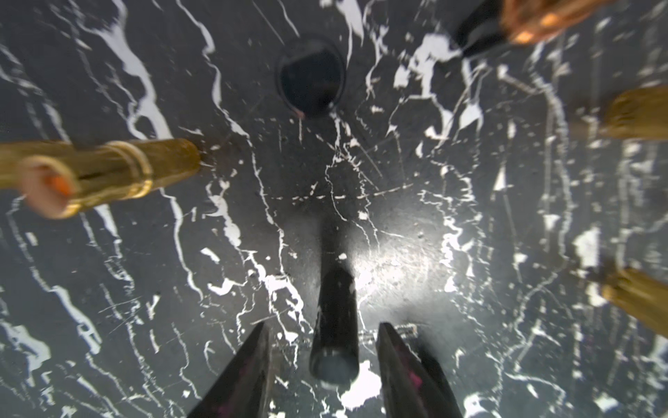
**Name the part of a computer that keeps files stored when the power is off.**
The storage drive, such as an SSD

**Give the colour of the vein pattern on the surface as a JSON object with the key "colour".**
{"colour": "white"}

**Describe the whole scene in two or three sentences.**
A dark, glossy surface with white veining fills the view, with soft reflections of light on it. Gold-coloured cylindrical objects lie near the left and right sides, and black objects sit around the middle and lower part. Two dark gripper fingers reach in from the bottom edge.

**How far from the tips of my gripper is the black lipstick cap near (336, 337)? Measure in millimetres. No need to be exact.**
6 mm

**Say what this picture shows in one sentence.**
A close view from above of a black surface with white marble-like veins, with several gold and black cylindrical objects on it and two dark gripper fingers at the bottom edge.

